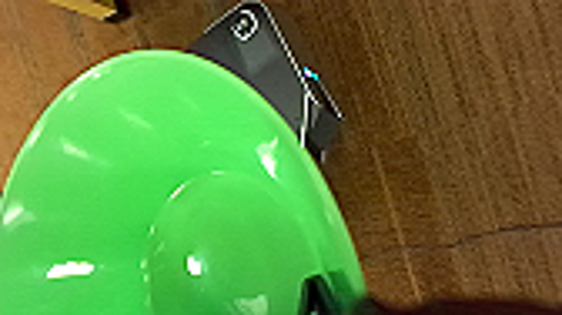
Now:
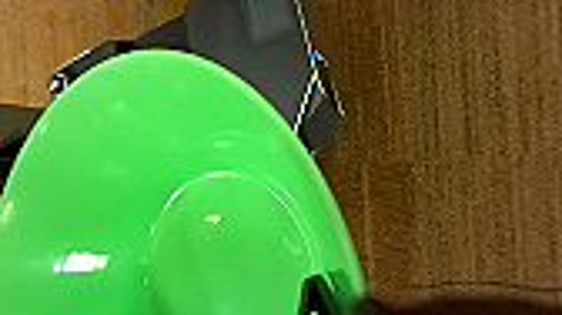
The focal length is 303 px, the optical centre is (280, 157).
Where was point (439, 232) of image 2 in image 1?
[456, 193]
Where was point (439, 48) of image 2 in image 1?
[417, 26]
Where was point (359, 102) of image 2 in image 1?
[355, 92]
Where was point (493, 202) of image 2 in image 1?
[498, 155]
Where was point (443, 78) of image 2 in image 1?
[426, 53]
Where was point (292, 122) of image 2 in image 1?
[298, 136]
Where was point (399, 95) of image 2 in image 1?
[390, 79]
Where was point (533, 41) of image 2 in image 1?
[502, 0]
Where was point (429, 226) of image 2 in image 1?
[445, 189]
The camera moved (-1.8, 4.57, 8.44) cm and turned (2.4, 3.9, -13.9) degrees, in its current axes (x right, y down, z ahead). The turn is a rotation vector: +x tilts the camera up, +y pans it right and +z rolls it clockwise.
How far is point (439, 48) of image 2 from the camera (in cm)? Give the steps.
Match in image 1: (417, 26)
Lens distortion: small
Corrected for the turn = (417, 26) rotated by (-2.4, -3.9, 13.9) degrees = (416, 77)
Disparity in y = 77 - 48 = 29 px
Pixels from centre = 77 - 157 = -80 px
Depth = (focal length * move down - pixels from centre * move ahead) / disparity = (303 * 4.57 - (-80) * 8.44) / 29 = (1384.71 - (-675.2)) / 29 = 2059.91 / 29 = 71.0 cm
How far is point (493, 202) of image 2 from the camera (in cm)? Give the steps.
Match in image 1: (498, 155)
Lens distortion: small
Corrected for the turn = (498, 155) rotated by (-2.4, -3.9, 13.9) degrees = (462, 215)
Disparity in x = 462 - 493 = -31 px
Pixels from centre = 462 - 280 = 182 px
Depth = (focal length * move right - pixels from centre * move ahead) / disparity = (303 * (-1.8) - 182 * 8.44) / (-31) = (-545.4 - 1536.08) / (-31) = -2081.48 / (-31) = 67.1 cm
